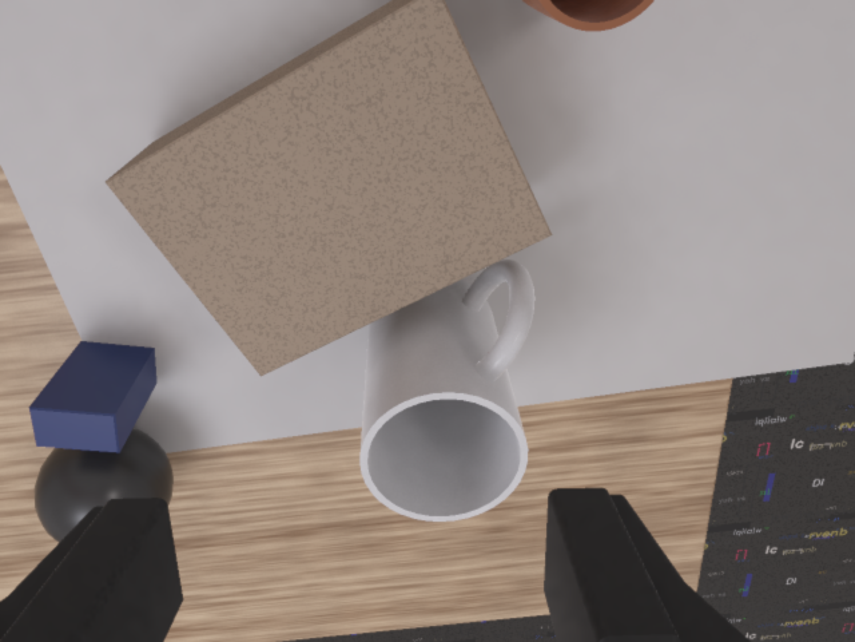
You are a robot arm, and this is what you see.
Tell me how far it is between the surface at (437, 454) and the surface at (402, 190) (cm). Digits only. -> 13
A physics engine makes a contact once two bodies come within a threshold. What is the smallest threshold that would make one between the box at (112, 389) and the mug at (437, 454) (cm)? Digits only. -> 11
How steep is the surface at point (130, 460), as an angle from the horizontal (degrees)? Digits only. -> 77
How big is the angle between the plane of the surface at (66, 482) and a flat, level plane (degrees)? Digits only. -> 50
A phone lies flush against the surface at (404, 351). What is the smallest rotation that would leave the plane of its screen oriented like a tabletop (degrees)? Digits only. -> 90
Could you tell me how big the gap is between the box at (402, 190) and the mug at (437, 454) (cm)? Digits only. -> 1
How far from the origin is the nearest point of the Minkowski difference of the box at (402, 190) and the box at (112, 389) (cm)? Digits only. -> 7
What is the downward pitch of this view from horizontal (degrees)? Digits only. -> 60
